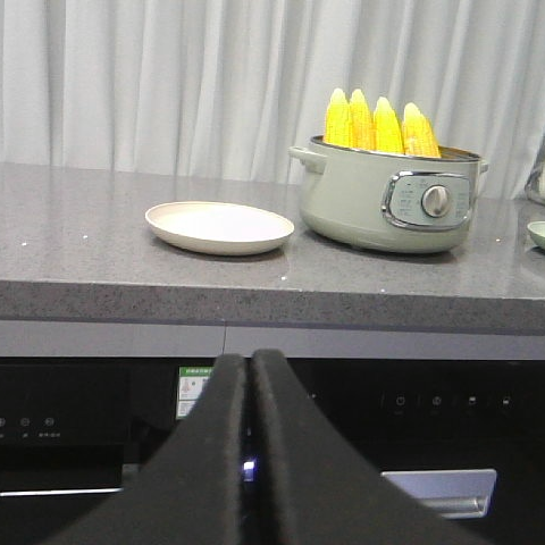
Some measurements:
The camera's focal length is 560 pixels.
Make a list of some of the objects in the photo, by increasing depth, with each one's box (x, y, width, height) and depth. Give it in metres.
- beige shallow bowl: [145, 201, 149, 54]; 0.776 m
- yellow corn cob: [324, 89, 28, 57]; 0.822 m
- yellow corn cob: [350, 89, 25, 61]; 0.848 m
- yellow corn cob: [402, 102, 39, 56]; 0.849 m
- yellow corn cob: [374, 97, 30, 56]; 0.867 m

